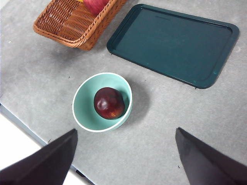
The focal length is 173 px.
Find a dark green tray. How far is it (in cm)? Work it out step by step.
Pixel: (173, 42)
Edge pixels: (122, 20), (226, 60)
Span in the image = √((226 - 122)² + (60 - 20)²) = 111 px
True span ≈ 27.1 cm
Depth = focal length · true span / span in the image = 173 · 27.1 / 111 = 42.2 cm
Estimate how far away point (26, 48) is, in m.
0.53
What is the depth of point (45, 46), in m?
0.51
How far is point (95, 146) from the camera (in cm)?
35.1
